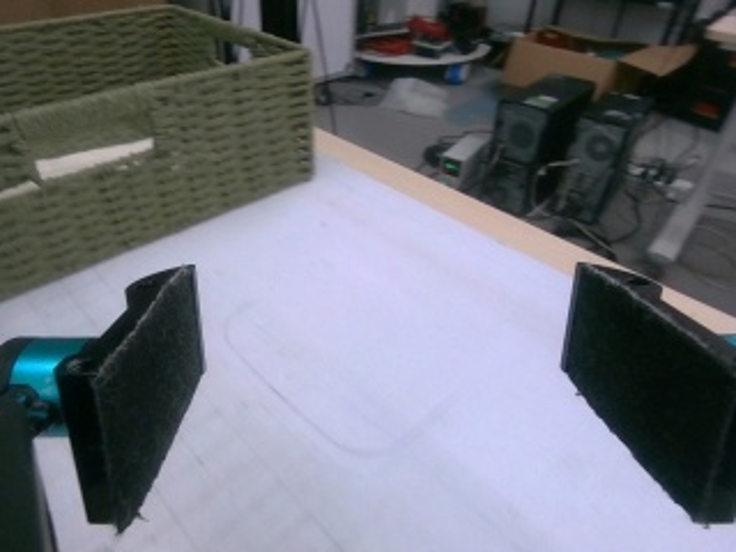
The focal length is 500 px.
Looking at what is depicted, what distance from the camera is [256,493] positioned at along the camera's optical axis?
23.7cm

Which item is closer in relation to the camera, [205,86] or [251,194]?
[205,86]

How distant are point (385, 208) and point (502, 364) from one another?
0.19m

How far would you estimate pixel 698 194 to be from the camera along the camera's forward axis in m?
1.65

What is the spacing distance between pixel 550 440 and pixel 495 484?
0.144ft

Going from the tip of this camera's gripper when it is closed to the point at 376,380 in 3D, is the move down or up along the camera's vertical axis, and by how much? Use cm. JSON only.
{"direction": "down", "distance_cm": 5.4}

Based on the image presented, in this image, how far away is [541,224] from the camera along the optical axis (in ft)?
5.49

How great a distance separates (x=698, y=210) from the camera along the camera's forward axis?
1.68 metres

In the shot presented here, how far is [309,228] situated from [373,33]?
2.76 meters

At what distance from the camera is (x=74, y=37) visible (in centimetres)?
49.8

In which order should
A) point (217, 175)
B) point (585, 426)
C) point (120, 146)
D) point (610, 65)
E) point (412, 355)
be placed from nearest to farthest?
point (585, 426) → point (412, 355) → point (217, 175) → point (120, 146) → point (610, 65)

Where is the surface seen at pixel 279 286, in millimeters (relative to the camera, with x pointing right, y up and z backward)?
(-65, -8, -360)

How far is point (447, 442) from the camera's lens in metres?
0.27

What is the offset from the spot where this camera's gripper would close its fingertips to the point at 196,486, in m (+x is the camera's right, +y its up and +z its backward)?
(-0.084, -0.094, -0.124)

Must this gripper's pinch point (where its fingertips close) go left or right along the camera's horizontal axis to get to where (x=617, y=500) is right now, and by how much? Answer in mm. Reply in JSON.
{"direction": "right", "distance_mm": 120}

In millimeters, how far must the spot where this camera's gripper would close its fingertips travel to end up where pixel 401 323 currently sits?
227

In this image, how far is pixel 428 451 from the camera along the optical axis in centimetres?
26.2

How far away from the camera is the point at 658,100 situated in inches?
100.68

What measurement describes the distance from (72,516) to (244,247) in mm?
224

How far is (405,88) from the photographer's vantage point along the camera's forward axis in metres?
2.62

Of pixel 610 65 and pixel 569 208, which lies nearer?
pixel 569 208

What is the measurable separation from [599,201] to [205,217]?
152.6 centimetres

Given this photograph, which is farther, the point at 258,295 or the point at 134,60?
the point at 134,60

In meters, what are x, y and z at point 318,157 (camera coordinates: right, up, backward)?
(-0.053, 0.125, -0.526)

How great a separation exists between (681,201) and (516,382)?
1.71 m

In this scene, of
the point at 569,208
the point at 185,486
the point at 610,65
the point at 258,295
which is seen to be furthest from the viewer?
the point at 610,65

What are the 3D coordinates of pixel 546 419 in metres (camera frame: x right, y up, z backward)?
(0.098, -0.080, -0.285)
